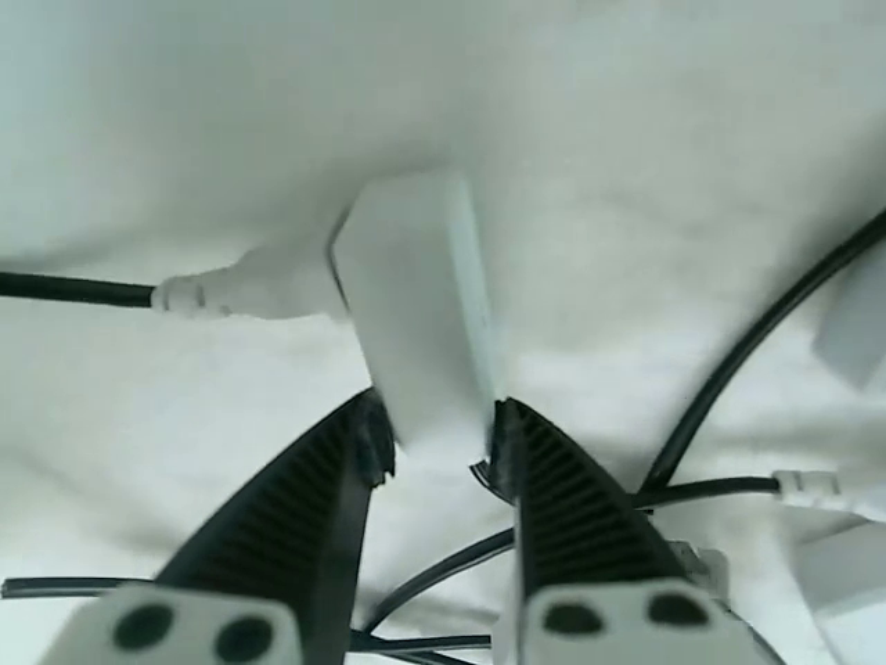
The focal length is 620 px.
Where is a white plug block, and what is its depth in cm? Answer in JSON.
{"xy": [407, 262], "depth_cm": 10.4}
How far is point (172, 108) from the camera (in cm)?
10.9
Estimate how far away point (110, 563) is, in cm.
16.6
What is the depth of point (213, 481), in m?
0.151
